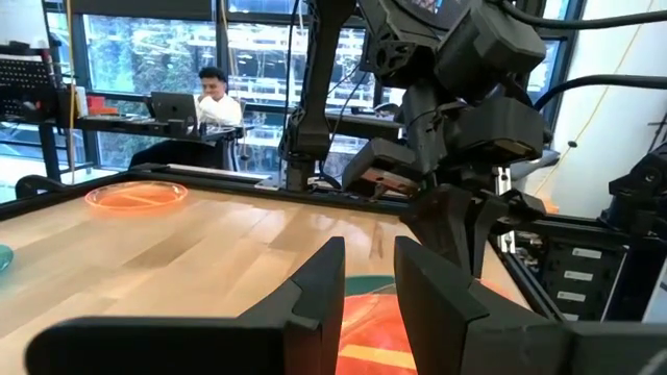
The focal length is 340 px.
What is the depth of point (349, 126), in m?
1.001
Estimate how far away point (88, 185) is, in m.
0.622
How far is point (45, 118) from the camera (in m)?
1.936
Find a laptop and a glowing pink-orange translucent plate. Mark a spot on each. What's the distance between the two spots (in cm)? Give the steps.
Laptop: pixel (174, 107), depth ~ 221.6 cm
Glowing pink-orange translucent plate: pixel (140, 197), depth ~ 61.1 cm
Offset across the image ~ 90.6 cm
Depth offset = 221.6 - 61.1 = 160.5 cm
Total distance = sqrt(offset across the image**2 + depth offset**2) = sqrt(90.6**2 + 160.5**2) = 184.3 cm
